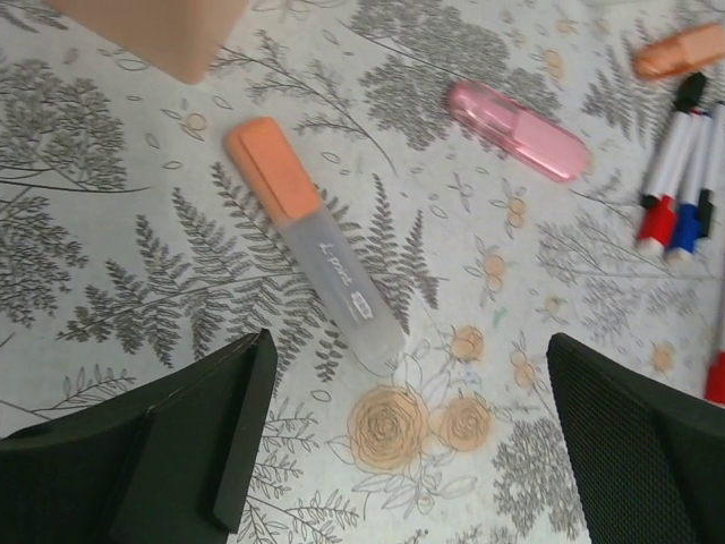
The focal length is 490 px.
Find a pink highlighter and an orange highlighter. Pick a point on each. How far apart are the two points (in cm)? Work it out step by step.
Pink highlighter: at (531, 138), depth: about 25.9 cm
Orange highlighter: at (258, 146), depth: about 19.8 cm
Offset across the image: about 12.8 cm
Depth offset = 25.9 - 19.8 = 6.1 cm
Straight-line distance = sqrt(offset across the image^2 + depth offset^2) = sqrt(12.8^2 + 6.1^2) = 14.2 cm
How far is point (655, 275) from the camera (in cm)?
30.5
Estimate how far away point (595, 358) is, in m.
0.116
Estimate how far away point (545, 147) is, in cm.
26.2
